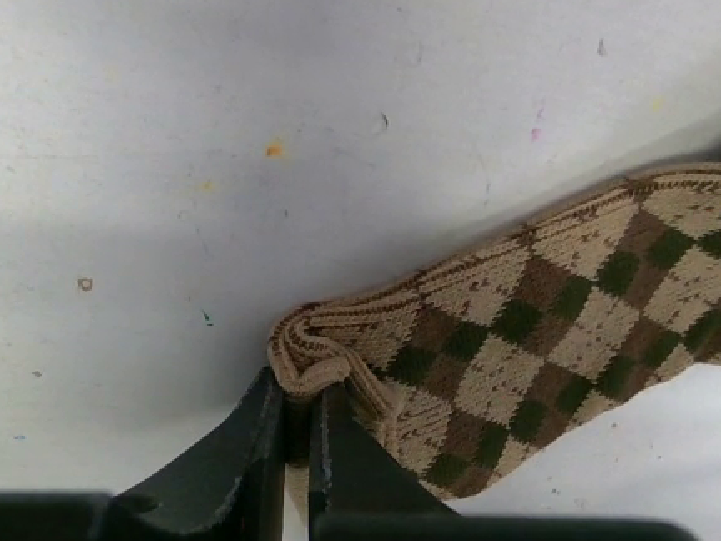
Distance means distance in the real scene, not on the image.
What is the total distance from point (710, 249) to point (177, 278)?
0.131 metres

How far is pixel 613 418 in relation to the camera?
219 millimetres

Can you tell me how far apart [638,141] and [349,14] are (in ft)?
0.259

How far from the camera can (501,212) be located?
0.494 ft

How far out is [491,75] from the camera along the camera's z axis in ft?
0.430

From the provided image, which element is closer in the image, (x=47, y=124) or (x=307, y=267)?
(x=47, y=124)

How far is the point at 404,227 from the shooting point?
143mm

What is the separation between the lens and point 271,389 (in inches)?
4.93

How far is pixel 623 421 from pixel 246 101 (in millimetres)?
173

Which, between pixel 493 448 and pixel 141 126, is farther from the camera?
pixel 493 448

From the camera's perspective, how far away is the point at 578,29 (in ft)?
0.437

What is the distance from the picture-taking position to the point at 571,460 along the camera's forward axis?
223 mm

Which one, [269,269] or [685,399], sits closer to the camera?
[269,269]

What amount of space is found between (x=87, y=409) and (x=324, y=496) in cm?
7.9

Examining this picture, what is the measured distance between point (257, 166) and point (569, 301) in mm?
86

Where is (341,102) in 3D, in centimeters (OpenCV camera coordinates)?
(-0.4, -3.1, 12.2)

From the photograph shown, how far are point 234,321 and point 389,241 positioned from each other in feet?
0.123

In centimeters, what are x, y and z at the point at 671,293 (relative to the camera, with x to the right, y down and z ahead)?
(8.2, 0.6, 17.5)

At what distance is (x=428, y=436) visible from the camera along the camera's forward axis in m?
0.167

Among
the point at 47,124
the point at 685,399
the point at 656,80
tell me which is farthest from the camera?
the point at 685,399

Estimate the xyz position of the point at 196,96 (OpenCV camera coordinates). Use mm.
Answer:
(-28, -30, 111)

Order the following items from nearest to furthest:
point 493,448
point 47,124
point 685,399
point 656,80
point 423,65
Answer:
point 47,124 < point 423,65 < point 656,80 < point 493,448 < point 685,399

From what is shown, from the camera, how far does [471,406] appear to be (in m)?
0.168
